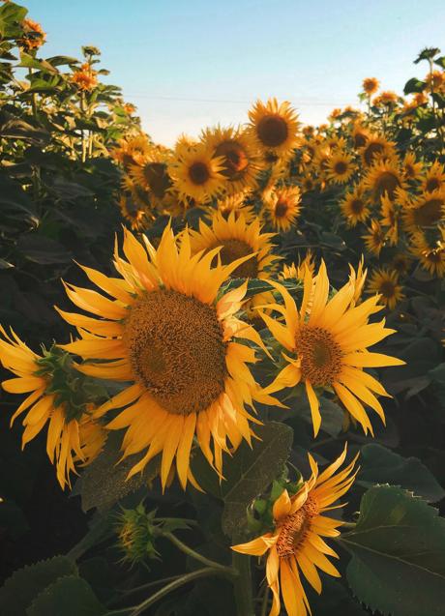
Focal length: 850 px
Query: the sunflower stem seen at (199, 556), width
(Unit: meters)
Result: 0.007m
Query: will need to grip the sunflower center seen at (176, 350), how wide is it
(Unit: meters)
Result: 0.121m
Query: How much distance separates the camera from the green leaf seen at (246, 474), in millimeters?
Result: 822mm
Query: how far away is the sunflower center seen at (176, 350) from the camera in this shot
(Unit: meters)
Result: 0.799m
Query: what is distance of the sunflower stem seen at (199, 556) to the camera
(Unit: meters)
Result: 0.903m
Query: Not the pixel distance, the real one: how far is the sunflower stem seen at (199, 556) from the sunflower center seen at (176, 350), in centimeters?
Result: 24.8cm
